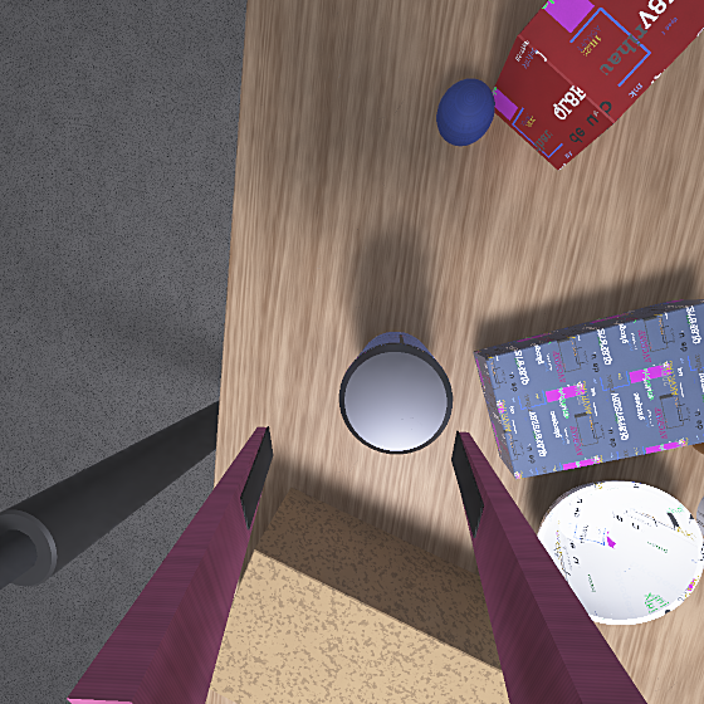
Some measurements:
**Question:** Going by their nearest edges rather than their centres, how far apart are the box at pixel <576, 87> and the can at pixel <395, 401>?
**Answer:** 0.176 m

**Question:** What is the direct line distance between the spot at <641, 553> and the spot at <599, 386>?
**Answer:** 0.157 m

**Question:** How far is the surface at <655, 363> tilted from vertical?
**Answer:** 90°

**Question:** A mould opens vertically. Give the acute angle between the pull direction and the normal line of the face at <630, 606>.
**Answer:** 63°

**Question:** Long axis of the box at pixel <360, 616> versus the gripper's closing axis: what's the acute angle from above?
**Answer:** 22°

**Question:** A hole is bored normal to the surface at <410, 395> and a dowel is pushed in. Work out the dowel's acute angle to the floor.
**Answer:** 90°

